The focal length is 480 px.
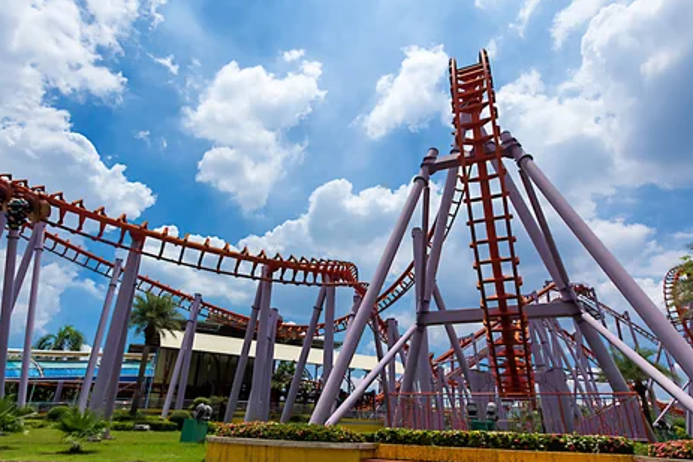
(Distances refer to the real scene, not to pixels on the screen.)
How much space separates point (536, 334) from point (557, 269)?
12.1 m

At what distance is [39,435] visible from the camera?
18.0 metres

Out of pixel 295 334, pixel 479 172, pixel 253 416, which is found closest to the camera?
pixel 479 172

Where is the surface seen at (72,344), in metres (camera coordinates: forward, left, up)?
(68.62, 40.00, -16.63)

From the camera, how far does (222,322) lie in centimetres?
3970

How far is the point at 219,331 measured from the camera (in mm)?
58337

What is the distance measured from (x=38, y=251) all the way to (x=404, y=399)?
23134 mm

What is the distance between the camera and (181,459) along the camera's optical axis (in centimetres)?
1201

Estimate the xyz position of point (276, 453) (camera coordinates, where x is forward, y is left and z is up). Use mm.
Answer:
(9999, 1497, -4732)

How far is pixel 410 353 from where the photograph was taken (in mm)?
16189

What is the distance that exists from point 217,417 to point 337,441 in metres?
26.9

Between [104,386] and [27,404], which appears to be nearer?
[104,386]

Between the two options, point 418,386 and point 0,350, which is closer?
point 0,350

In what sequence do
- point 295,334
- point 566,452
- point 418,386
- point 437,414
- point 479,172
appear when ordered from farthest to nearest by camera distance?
point 295,334
point 418,386
point 479,172
point 437,414
point 566,452

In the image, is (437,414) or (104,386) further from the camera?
(104,386)

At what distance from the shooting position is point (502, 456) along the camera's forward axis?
9546mm

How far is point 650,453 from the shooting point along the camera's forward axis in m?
8.78

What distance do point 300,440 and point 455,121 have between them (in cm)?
1177

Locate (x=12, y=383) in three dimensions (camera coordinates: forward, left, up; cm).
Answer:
(4655, 3327, -1523)

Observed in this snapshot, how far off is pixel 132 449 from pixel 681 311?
33272mm

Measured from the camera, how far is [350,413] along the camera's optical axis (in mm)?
36871

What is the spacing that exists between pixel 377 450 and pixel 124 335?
14.4 metres

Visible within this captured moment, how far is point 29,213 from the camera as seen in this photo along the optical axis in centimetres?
1949
